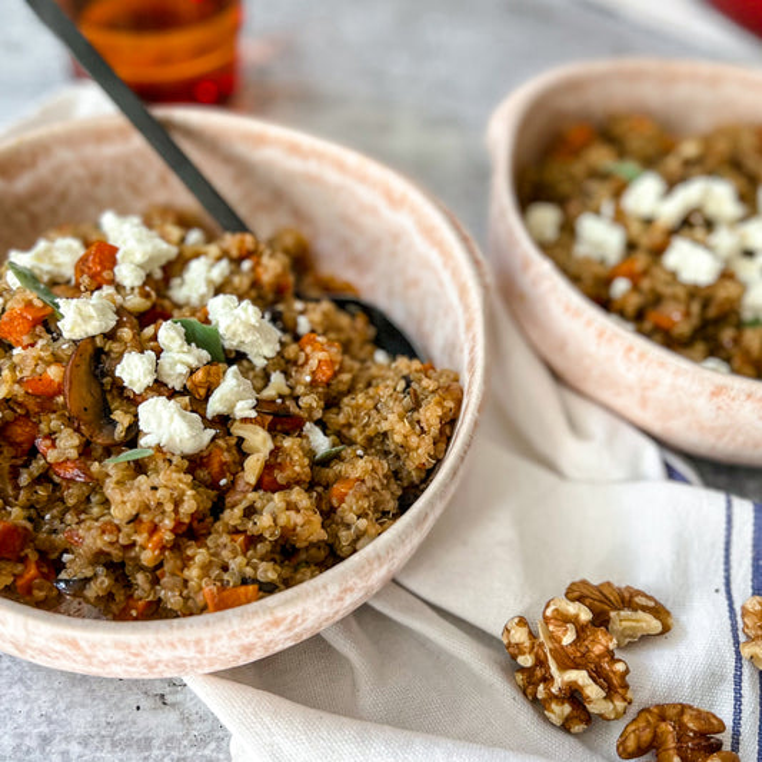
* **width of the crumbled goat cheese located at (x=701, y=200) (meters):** 0.014
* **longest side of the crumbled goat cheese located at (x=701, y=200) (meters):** 0.024
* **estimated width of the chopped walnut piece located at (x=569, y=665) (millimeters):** 24
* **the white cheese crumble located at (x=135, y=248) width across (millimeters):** 19
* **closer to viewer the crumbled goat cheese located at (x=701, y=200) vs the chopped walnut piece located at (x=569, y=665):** chopped walnut piece
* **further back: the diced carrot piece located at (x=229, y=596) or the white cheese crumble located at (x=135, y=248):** white cheese crumble
